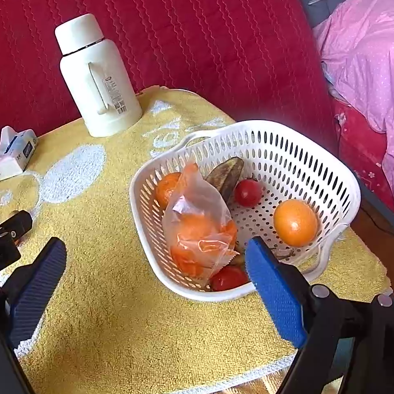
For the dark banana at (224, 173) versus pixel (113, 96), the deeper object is pixel (113, 96).
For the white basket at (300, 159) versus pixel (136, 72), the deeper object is pixel (136, 72).
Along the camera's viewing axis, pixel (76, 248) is 26.9 cm out.
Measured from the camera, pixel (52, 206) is 33.5 cm away.
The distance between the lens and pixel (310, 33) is 85.9 cm.
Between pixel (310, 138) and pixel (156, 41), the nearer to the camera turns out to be pixel (156, 41).
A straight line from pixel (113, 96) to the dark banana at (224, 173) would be 30.0 cm long.
